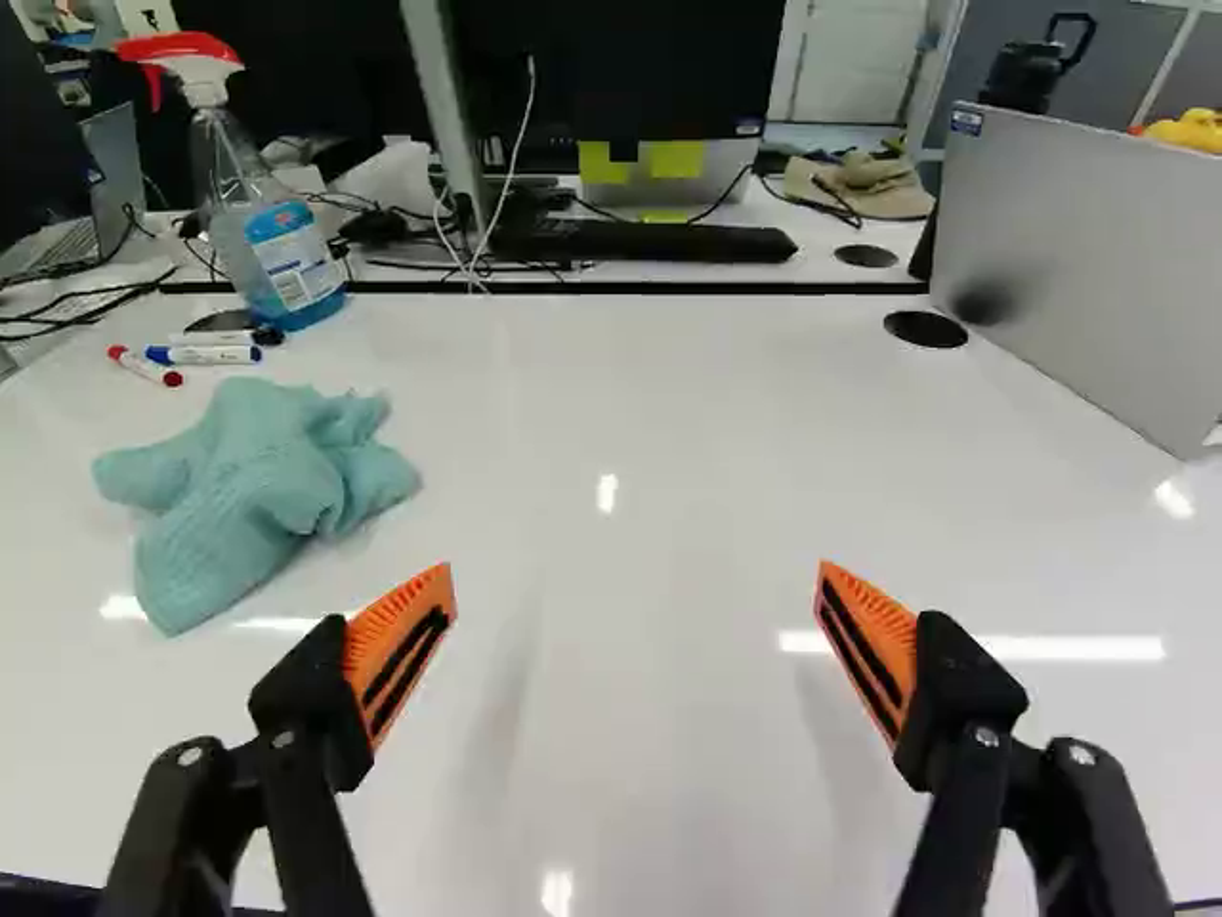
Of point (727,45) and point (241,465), point (727,45) is higher.
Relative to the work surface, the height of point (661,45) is 0.25 meters.
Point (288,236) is 0.09 meters above the work surface.
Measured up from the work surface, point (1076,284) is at 0.09 meters.
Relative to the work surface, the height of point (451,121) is 0.19 meters.
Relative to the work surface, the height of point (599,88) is 0.21 meters.
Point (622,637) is 0.00 meters above the work surface.
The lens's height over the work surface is 0.23 meters.
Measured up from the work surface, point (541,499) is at 0.00 meters.
